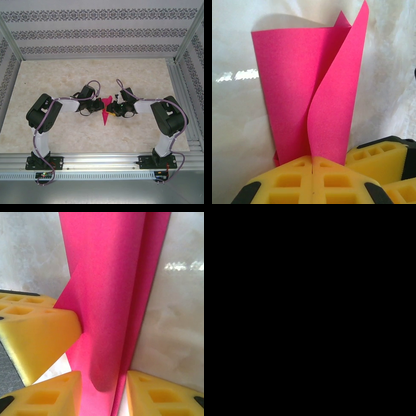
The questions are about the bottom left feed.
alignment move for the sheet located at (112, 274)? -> 0.003 m right and 0.057 m up should do it.
